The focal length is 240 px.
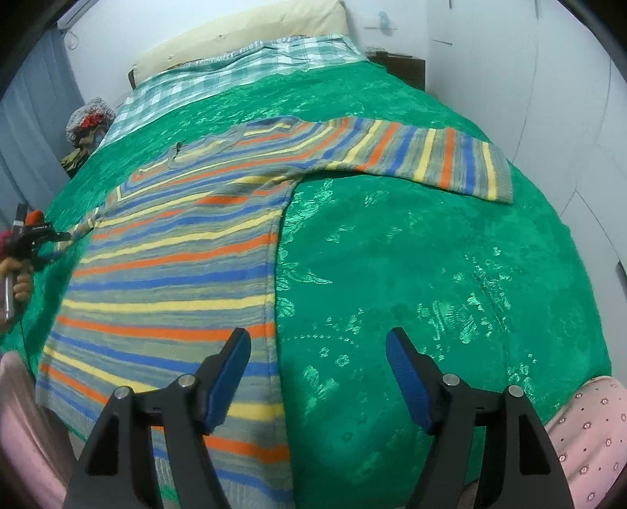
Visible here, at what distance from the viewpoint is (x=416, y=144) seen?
0.816 ft

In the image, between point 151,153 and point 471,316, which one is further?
point 151,153

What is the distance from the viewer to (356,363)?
0.138 m

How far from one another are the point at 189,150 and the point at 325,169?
301 millimetres

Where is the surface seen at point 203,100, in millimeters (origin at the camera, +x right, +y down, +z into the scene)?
(-498, -749, 801)

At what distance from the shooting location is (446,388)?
6.6 cm

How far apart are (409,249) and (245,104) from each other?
0.588 metres

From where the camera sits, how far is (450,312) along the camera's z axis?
0.143 meters

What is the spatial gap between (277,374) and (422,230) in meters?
0.156

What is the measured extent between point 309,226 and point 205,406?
0.169m

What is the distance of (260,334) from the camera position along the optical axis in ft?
0.512

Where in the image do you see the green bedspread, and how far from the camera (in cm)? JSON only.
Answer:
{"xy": [431, 274], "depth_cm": 16.2}

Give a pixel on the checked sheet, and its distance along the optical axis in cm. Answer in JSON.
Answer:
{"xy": [242, 74], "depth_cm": 95.5}

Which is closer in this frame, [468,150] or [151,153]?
[468,150]

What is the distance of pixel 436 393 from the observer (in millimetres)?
66

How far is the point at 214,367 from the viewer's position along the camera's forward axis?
3.09 inches

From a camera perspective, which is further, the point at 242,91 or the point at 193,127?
the point at 242,91

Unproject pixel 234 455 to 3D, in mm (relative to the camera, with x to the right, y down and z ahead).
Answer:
(-51, 119, 112)

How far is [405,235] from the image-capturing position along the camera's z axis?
0.610ft
